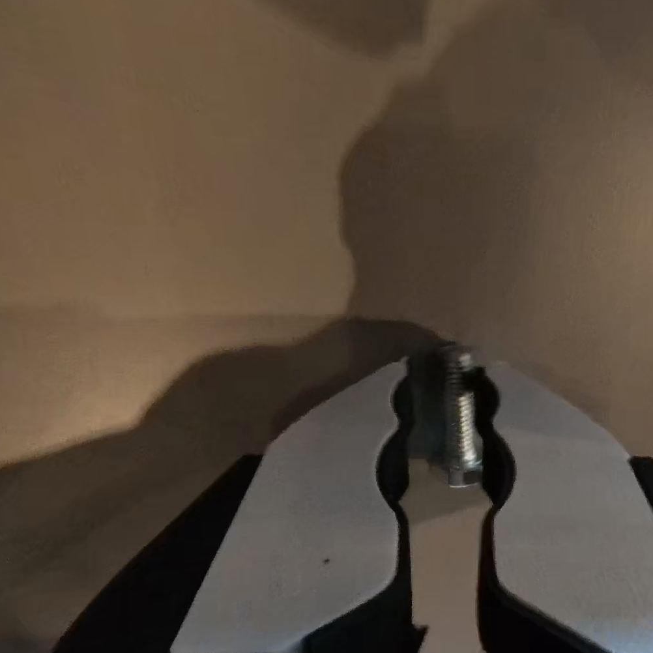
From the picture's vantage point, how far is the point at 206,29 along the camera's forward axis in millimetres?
123

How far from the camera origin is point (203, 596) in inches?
2.72

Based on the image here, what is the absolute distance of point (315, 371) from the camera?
14.7 cm

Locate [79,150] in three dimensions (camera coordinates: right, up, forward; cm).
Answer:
(-4.8, 3.4, 13.2)

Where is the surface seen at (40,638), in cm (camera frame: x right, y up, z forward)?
(-9.1, -10.3, 18.2)

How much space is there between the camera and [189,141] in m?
0.130

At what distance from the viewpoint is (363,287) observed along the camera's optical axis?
139 mm

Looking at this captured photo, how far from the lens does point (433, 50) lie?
0.397 ft

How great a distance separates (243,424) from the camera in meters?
0.153

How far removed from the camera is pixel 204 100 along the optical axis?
0.418 ft

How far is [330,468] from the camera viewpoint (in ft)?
0.293
